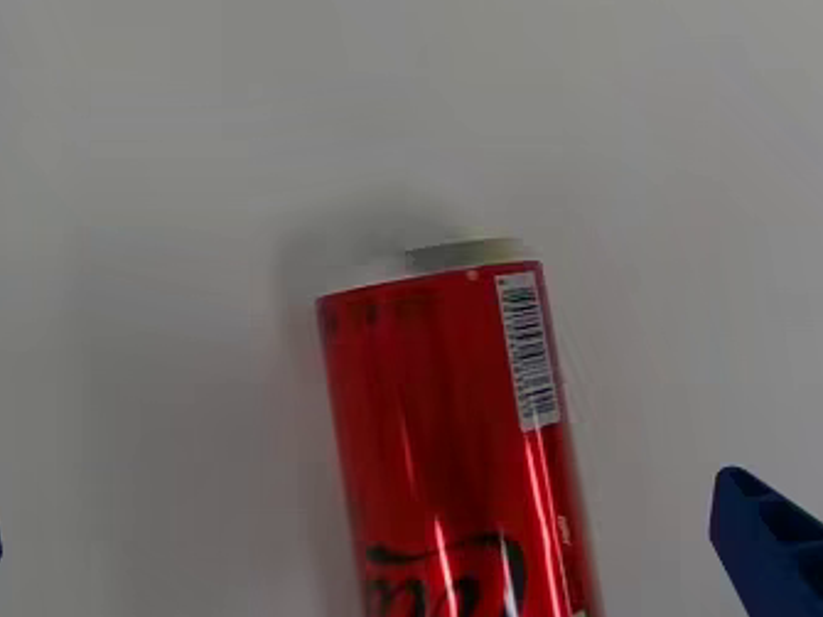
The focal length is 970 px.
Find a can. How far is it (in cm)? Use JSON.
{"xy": [468, 497], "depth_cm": 19.5}
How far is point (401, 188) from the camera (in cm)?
25.4
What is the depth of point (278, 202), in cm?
24.6
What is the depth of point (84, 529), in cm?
22.3
